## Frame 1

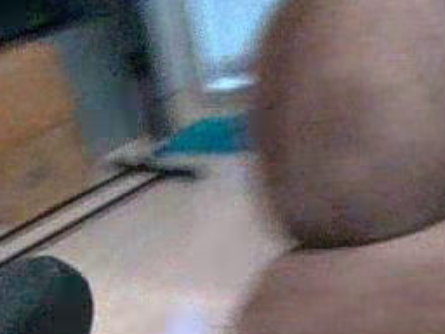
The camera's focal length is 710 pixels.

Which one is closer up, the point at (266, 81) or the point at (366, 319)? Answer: point at (366, 319)
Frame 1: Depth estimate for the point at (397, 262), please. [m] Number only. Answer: 0.640
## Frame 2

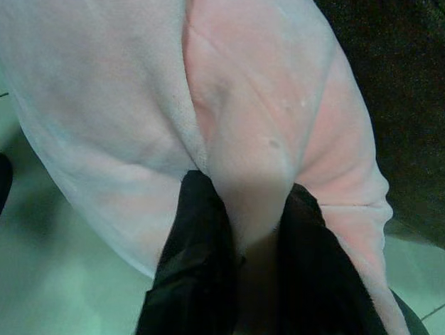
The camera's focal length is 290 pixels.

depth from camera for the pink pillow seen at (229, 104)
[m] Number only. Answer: 0.069
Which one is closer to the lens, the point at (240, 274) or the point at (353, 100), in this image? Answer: point at (240, 274)
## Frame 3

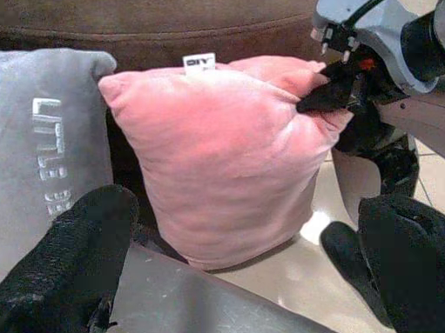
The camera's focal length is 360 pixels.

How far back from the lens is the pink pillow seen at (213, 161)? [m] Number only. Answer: 0.373
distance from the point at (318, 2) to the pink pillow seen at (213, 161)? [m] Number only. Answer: 0.175
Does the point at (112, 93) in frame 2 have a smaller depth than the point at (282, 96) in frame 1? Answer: yes
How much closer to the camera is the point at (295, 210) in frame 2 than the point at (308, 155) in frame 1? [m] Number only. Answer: 0.616
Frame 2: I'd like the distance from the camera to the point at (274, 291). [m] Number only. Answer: 0.068
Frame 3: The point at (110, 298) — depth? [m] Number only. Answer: 0.080
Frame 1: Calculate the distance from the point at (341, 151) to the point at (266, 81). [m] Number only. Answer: 0.100
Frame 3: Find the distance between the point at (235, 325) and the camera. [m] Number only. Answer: 0.162
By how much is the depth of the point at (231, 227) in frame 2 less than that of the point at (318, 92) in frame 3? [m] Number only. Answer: 0.273
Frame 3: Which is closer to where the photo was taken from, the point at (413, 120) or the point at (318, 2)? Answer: point at (318, 2)
